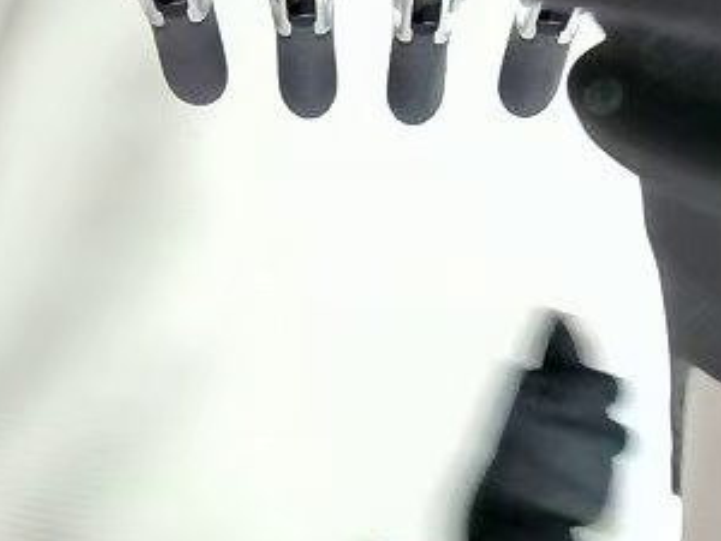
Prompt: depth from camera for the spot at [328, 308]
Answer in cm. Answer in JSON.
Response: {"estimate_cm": 36.9}

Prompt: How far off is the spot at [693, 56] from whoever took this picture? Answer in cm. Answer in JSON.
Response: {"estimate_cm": 6.1}

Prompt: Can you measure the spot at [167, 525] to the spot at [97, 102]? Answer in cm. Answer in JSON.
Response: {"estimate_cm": 22.3}

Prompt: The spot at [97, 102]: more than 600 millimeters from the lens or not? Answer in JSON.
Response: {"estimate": false}

